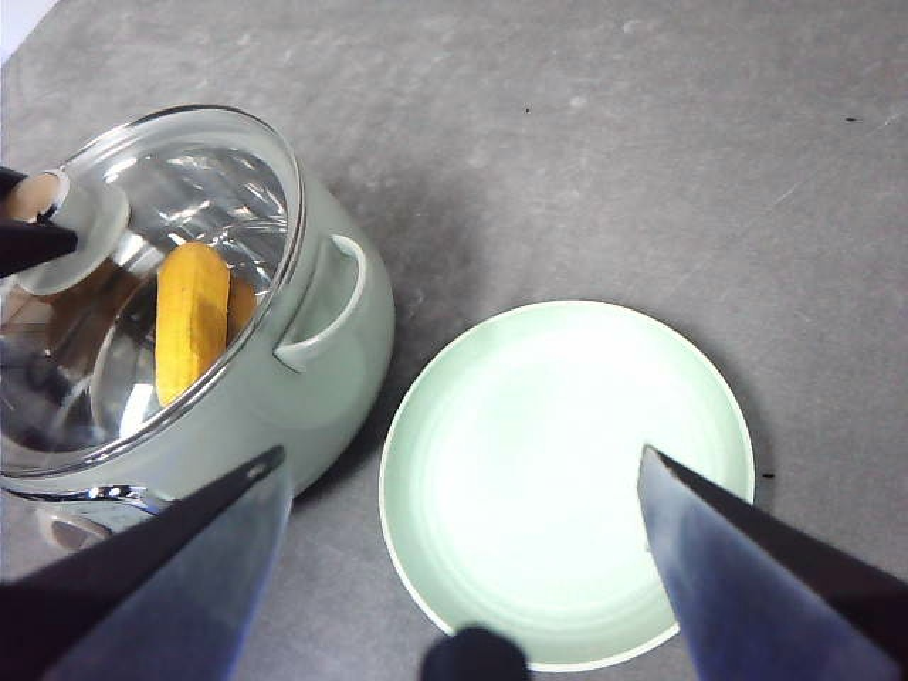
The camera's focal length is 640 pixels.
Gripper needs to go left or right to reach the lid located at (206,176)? left
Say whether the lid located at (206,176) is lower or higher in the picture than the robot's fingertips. higher
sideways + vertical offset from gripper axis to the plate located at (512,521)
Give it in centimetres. right 2.7 cm / down 15.2 cm
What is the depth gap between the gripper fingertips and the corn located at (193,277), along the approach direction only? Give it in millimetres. 284 mm
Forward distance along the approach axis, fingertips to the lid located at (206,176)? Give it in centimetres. 33.3 cm
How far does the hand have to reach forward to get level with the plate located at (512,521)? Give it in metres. 0.181 m
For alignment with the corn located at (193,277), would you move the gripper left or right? left
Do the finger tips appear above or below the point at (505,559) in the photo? above
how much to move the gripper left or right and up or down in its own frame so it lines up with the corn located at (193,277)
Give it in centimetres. left 17.4 cm / down 4.0 cm
